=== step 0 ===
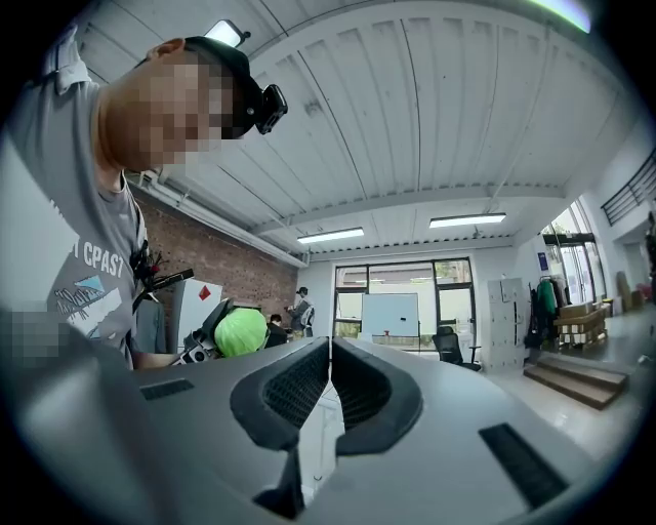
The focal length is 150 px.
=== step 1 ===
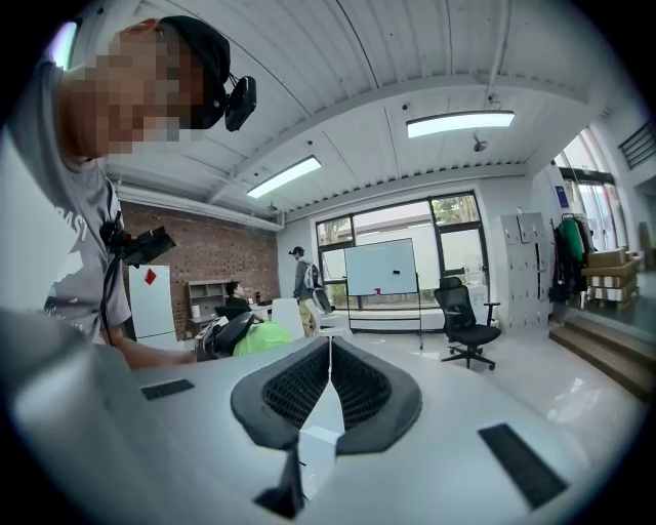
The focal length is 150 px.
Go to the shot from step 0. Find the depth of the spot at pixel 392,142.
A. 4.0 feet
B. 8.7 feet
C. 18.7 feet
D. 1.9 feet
A
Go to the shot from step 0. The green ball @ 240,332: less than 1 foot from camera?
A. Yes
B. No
A
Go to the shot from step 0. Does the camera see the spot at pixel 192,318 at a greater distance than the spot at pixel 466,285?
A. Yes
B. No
B
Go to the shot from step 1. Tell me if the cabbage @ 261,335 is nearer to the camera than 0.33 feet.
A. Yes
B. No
B
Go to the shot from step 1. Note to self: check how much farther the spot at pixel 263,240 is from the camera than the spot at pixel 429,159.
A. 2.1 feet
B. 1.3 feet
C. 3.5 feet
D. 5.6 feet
D
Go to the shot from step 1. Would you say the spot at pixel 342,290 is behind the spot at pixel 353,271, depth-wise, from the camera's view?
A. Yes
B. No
A
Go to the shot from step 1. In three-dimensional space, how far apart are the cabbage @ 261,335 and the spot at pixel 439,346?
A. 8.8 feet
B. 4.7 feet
A
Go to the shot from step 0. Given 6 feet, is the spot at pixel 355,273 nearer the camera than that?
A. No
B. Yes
A
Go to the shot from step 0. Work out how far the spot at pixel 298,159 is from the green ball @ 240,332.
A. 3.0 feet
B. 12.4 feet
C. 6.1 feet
C
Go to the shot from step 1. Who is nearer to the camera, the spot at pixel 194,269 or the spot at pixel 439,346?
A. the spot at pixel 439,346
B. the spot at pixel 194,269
A
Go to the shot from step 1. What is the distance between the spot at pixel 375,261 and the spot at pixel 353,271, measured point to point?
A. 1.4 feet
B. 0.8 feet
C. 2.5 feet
A
